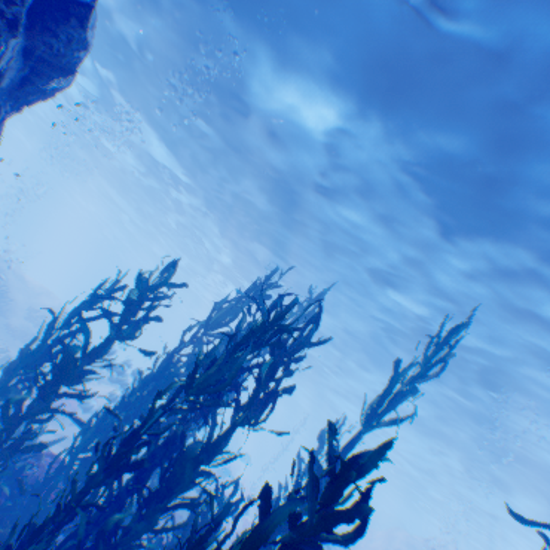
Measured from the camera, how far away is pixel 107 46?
20481 mm

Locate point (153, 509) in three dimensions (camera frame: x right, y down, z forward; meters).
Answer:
(-1.53, 2.95, 5.73)

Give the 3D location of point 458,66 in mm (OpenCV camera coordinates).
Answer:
(3481, -3961, 9578)

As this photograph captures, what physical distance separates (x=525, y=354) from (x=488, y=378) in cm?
324

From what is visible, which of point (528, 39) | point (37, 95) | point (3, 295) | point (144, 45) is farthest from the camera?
point (3, 295)

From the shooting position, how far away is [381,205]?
14.8 m

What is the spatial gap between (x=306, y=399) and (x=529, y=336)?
39.8 meters

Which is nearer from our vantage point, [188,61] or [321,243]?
[188,61]

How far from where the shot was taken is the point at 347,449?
7.49 metres

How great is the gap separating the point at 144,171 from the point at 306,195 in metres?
16.7

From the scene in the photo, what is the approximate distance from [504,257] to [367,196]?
4.31 m

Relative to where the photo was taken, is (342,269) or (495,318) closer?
(495,318)

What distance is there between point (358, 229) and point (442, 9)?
27.7ft

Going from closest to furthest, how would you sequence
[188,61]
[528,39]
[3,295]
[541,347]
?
[528,39]
[541,347]
[188,61]
[3,295]

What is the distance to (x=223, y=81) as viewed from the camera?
627 inches

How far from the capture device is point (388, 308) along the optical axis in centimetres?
1982

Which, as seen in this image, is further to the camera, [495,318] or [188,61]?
[188,61]

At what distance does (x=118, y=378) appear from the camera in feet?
60.2

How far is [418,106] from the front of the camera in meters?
11.0

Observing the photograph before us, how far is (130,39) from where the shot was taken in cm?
1850

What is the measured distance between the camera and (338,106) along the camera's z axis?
12.9 metres

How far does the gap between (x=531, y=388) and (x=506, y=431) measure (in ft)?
16.8

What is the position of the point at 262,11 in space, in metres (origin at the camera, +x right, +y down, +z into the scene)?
(-0.35, -6.54, 12.26)
